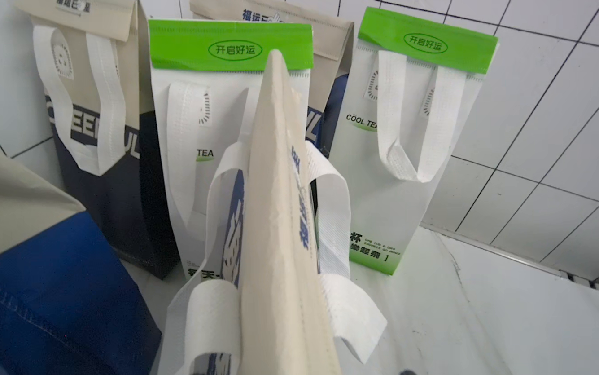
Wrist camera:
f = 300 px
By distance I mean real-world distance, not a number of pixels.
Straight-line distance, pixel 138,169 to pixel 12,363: 165 millimeters.
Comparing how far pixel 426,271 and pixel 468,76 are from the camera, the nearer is pixel 468,76.
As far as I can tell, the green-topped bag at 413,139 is 299 millimeters from the camera.
